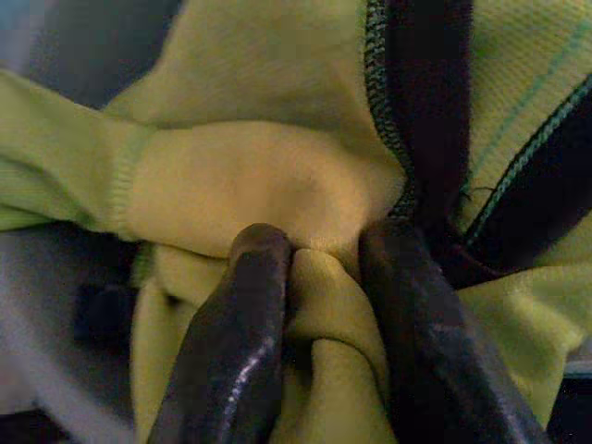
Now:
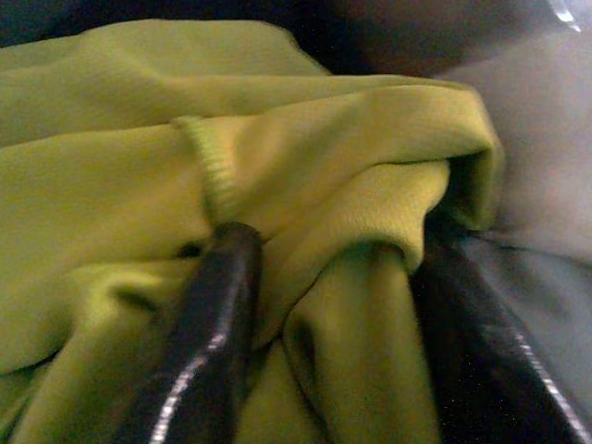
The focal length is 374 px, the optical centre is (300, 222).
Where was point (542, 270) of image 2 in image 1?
out of view
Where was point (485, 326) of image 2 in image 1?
on the gripper
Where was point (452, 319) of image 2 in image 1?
on the gripper
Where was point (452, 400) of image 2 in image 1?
on the gripper
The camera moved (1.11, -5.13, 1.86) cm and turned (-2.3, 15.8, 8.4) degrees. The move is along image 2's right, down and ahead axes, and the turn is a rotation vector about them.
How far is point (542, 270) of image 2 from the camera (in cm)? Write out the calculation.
In image 1: out of view, so can't triangulate
Estimated depth ≈ 9.1 cm
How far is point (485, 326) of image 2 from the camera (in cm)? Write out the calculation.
In image 1: it moves with the camera, so can't triangulate
Estimated depth ≈ 5.7 cm
